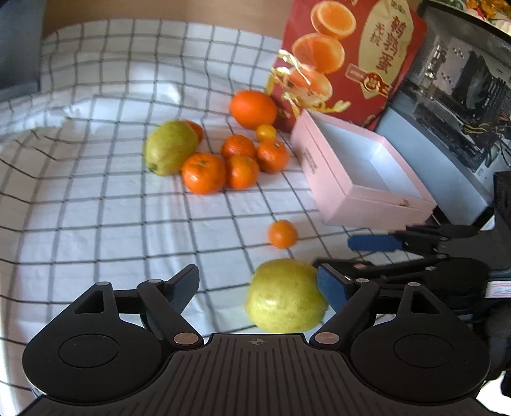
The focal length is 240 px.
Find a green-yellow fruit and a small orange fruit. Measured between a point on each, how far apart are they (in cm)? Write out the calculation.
Green-yellow fruit: at (174, 140), depth: about 23.6 cm
Small orange fruit: at (283, 234), depth: about 23.1 cm
Offset across the image: about 14.8 cm
Depth offset = 23.6 - 23.1 = 0.5 cm
Distance = sqrt(offset across the image^2 + depth offset^2) = sqrt(14.8^2 + 0.5^2) = 14.8 cm
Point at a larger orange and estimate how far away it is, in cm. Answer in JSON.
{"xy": [252, 108], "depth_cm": 35.7}
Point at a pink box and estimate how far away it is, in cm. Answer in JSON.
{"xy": [377, 194], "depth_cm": 26.6}
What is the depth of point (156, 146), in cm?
23.1
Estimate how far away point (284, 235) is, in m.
0.23
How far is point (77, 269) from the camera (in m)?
0.16
